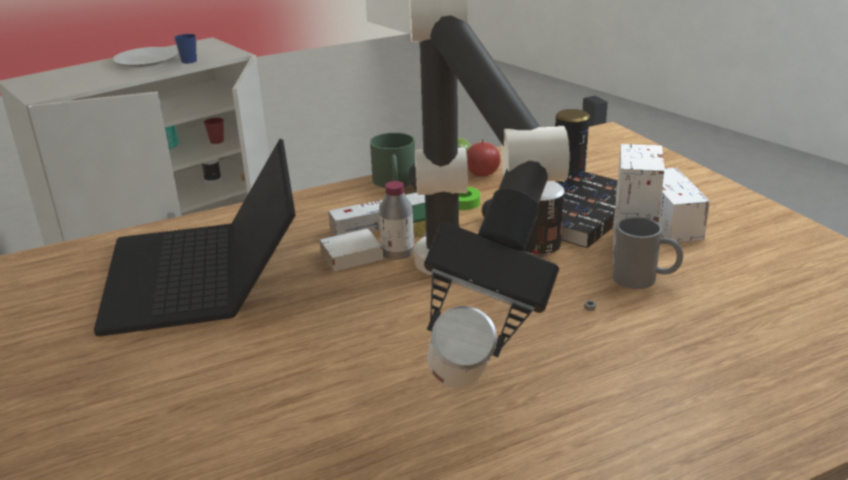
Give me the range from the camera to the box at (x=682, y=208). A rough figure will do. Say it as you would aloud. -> one hundred thirty-seven centimetres
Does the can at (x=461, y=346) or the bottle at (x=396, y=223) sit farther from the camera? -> the bottle
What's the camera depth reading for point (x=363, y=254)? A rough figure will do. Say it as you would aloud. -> one hundred thirty-six centimetres
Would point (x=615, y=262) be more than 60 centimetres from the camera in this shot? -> yes
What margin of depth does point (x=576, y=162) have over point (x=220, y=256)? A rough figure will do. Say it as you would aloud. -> twenty-five centimetres
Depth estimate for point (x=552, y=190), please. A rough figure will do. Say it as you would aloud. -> one hundred thirty-five centimetres
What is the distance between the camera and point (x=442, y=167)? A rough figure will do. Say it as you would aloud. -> one hundred twenty-five centimetres
